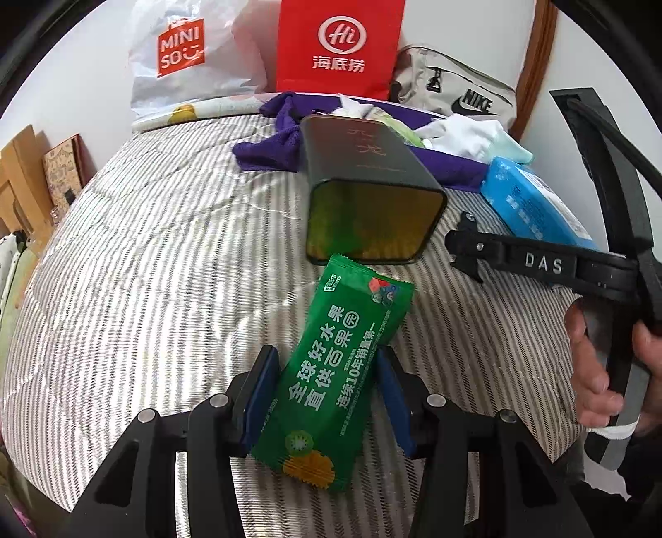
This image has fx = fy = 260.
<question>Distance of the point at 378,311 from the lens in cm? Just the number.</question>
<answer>13.8</answer>
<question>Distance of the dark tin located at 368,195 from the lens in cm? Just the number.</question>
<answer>12.3</answer>
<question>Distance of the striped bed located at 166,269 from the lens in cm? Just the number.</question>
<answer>14.8</answer>
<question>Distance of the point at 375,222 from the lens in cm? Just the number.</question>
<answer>14.0</answer>
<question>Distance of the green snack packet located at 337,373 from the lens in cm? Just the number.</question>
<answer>11.8</answer>
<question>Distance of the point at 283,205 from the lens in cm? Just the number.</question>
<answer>19.8</answer>
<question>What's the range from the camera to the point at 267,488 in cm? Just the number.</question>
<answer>8.7</answer>
